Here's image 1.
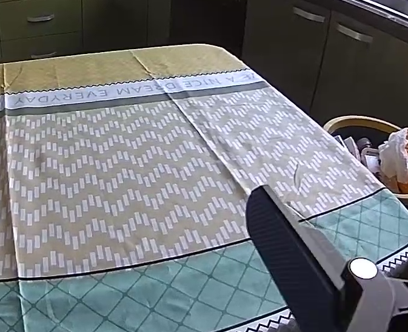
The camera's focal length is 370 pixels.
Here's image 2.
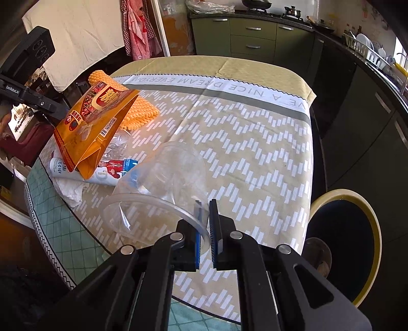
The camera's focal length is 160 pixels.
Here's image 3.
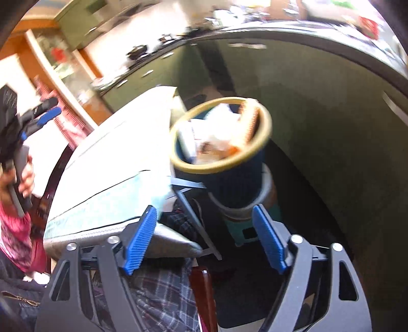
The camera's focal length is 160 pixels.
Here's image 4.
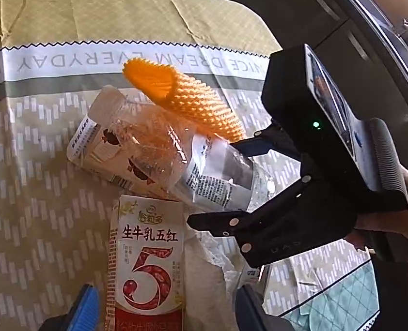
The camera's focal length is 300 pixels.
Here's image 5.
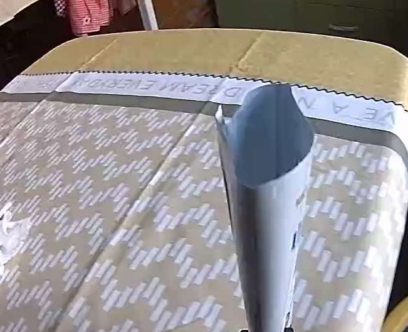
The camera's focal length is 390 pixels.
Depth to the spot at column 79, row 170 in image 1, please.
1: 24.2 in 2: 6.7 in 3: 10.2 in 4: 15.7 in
4
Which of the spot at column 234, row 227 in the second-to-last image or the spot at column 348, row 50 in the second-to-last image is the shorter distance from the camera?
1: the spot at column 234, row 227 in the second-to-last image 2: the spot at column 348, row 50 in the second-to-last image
1
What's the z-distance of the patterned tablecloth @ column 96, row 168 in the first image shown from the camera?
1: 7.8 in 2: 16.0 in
2
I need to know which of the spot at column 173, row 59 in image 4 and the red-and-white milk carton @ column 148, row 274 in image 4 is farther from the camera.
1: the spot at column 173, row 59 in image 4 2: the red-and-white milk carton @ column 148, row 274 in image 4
1
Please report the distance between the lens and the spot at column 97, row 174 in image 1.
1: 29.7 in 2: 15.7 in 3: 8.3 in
2
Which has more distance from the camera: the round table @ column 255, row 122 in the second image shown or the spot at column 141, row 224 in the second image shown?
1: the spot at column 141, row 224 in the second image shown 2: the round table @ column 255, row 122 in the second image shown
2
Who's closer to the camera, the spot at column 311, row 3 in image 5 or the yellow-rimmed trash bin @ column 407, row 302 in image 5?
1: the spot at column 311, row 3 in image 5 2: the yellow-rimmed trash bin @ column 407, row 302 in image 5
2
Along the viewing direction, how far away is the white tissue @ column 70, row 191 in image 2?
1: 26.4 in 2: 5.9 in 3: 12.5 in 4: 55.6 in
2
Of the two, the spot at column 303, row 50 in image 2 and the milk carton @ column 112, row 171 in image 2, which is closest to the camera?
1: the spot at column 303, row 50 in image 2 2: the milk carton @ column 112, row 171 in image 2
2
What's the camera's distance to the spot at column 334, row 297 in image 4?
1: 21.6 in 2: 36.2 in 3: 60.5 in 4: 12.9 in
4
